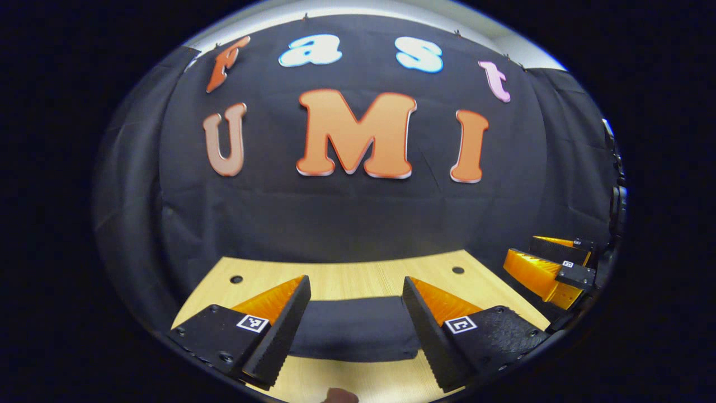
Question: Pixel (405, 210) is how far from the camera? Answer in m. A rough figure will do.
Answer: 0.49

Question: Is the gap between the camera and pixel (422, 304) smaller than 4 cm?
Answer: no

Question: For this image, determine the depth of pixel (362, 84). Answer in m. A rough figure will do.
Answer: 0.34

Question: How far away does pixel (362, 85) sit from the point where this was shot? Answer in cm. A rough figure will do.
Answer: 34

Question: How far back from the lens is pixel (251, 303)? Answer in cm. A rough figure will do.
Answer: 8

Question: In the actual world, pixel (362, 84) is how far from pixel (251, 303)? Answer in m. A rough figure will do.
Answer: 0.48

